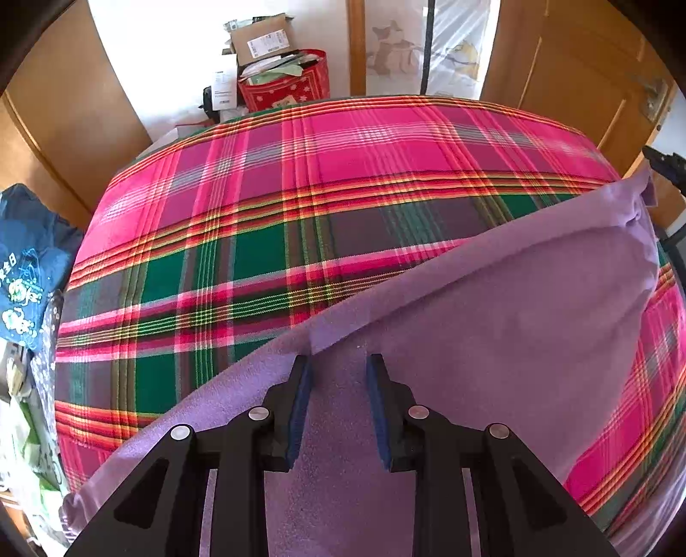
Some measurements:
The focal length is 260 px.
Along the camera's viewing axis, the purple cloth at (493, 343) is 13 centimetres out.
Along the camera's viewing axis, the surface at (156, 191) is 20 centimetres out.
Along the camera's viewing axis, the surface at (213, 215) is 18 centimetres out.
